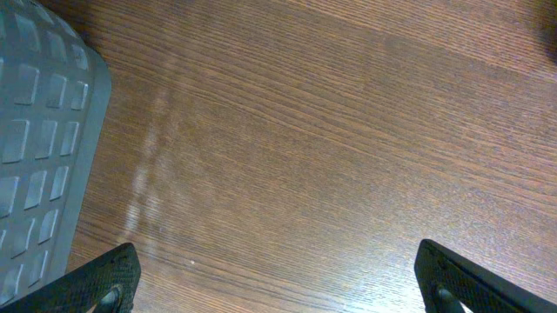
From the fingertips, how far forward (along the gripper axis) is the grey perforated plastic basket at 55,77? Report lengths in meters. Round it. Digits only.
0.12
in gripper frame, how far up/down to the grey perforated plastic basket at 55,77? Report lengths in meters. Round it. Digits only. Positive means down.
-0.04
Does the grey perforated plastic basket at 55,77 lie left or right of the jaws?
left
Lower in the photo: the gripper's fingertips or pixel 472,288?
pixel 472,288
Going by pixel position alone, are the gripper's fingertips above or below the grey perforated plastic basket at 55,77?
below
